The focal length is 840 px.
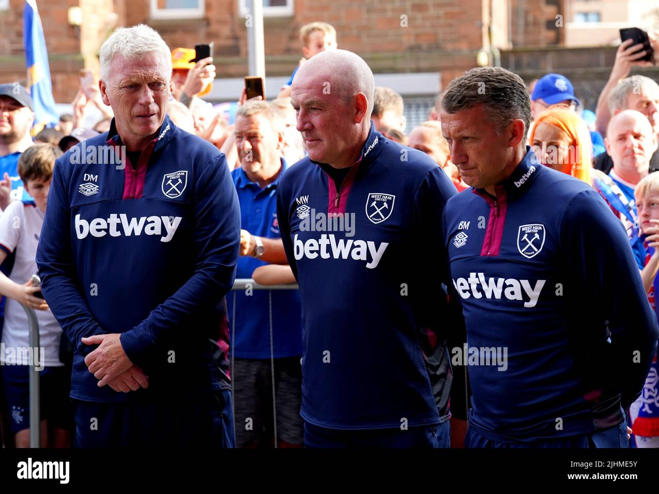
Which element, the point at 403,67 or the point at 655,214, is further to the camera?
the point at 403,67

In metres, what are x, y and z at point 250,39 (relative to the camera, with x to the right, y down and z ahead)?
(-0.64, -1.67, 6.79)

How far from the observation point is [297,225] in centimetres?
326

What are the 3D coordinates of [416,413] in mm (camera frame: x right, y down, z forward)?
(320, 611, 3097)

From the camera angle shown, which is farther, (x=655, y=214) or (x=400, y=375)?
(x=655, y=214)

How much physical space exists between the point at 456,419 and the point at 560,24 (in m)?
3.38

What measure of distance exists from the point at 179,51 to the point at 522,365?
4.96 metres

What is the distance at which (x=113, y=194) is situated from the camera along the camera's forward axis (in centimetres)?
321

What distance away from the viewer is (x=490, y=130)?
9.28 feet

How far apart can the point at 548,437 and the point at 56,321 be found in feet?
9.27

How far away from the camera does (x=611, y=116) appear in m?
6.04

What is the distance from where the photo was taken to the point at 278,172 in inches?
181

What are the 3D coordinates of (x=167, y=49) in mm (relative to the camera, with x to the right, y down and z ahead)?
(-627, -762, 3260)

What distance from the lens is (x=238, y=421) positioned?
4.35 metres

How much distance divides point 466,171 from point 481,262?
315 millimetres

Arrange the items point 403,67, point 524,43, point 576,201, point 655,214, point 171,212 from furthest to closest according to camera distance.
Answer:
point 524,43 > point 403,67 > point 655,214 > point 171,212 > point 576,201

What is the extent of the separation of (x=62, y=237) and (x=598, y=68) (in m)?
13.7

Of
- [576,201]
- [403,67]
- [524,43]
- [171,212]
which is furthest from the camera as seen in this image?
[524,43]

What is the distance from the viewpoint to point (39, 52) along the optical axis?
26.7 feet

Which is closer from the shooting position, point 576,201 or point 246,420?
point 576,201

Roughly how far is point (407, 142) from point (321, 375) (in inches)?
91.0

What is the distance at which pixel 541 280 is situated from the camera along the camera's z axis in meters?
2.70

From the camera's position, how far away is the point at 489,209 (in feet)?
9.46
